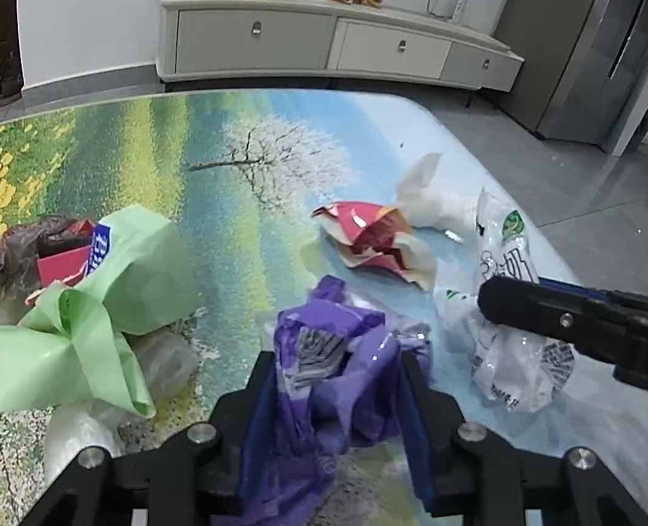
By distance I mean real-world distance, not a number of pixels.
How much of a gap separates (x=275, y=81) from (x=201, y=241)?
145.8 centimetres

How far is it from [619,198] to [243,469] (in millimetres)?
2264

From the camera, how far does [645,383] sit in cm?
7.0

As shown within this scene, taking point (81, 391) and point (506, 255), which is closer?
point (81, 391)

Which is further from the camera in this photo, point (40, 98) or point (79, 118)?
point (40, 98)

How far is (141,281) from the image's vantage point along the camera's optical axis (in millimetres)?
126

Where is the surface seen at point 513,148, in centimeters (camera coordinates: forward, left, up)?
(156.9, -88.9, 54.1)

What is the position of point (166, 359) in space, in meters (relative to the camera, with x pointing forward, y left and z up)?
(0.132, 0.060, -0.036)

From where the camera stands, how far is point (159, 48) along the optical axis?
1095 millimetres

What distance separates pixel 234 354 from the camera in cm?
16.1

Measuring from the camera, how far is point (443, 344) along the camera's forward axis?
0.18 metres

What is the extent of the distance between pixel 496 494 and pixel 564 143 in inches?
97.03

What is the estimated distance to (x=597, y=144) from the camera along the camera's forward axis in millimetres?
2101

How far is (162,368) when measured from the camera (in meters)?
0.13

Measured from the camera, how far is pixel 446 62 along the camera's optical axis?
1527mm

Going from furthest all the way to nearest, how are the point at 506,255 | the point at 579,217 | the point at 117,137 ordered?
the point at 579,217
the point at 117,137
the point at 506,255

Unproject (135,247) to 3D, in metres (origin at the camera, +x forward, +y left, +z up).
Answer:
(0.122, 0.066, 0.005)

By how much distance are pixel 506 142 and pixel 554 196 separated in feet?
1.33

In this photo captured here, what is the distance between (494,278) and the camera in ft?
0.46

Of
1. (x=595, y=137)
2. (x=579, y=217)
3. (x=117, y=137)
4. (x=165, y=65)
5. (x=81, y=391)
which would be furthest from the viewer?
(x=595, y=137)

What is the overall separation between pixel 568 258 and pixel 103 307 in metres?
1.29

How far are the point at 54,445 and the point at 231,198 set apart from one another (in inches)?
6.88

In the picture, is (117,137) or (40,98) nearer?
(117,137)
